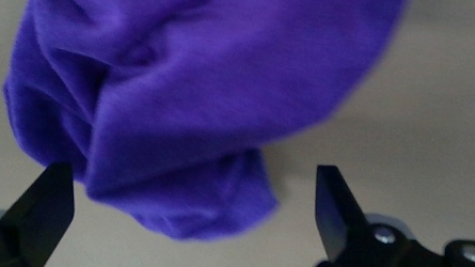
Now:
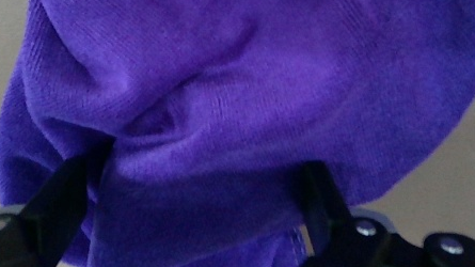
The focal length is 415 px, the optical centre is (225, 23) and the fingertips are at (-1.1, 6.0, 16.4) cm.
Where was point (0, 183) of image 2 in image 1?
[14, 108]
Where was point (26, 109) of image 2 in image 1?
[36, 44]
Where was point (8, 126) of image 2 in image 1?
[20, 61]
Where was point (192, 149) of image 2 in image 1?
[173, 72]
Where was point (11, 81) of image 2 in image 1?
[22, 24]
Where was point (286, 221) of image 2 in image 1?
[249, 139]
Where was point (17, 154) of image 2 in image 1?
[28, 84]
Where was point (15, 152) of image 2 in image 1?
[26, 82]
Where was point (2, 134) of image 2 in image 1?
[15, 67]
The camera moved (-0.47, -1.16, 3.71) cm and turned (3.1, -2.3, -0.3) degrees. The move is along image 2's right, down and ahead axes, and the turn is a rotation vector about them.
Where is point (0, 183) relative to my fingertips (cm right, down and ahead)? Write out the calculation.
Match in image 1: (14, 108)
Lens distortion: small
With the camera's turn undone = (14, 108) rotated by (-3.1, 2.3, 0.3) degrees = (32, 129)
Disparity in y = 129 - 183 = -54 px
Pixels from centre = 129 - 23 = 106 px
Depth = (focal length · move down - pixels from centre · move ahead) / disparity = (415 · (-1.16) - 106 · 3.71) / (-54) = (-481.4 - 393.26) / (-54) = -874.66 / (-54) = 16.2 cm
Right of the camera = (x - centre x) · depth / focal length = (0 - 225) · 16.2 / 415 = -8.8 cm
Down from the camera = (y - centre y) · depth / focal length = (183 - 23) · 16.2 / 415 = 6.2 cm
Offset = (right, down, depth) - fingertips = (-8.8, 6.2, 16.2) - (-1.1, 6.0, 16.4) = (-7.7, 0.2, -0.2) cm
Between the fingers? no
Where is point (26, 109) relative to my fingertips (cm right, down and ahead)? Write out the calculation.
Match in image 1: (36, 44)
Lens distortion: small
With the camera's turn undone = (36, 44) rotated by (-3.1, 2.3, 0.3) degrees = (55, 65)
Disparity in y = 65 - 109 = -44 px
Pixels from centre = 65 - 23 = 42 px
Depth = (focal length · move down - pixels from centre · move ahead) / disparity = (415 · (-1.16) - 42 · 3.71) / (-44) = (-481.4 - 155.82) / (-44) = -637.22 / (-44) = 14.5 cm
Right of the camera = (x - centre x) · depth / focal length = (26 - 225) · 14.5 / 415 = -7.0 cm
Down from the camera = (y - centre y) · depth / focal length = (109 - 23) · 14.5 / 415 = 3.0 cm
Offset = (right, down, depth) - fingertips = (-7.0, 3.0, 14.5) - (-1.1, 6.0, 16.4) = (-5.9, -3.0, -1.9) cm
Between the fingers? no
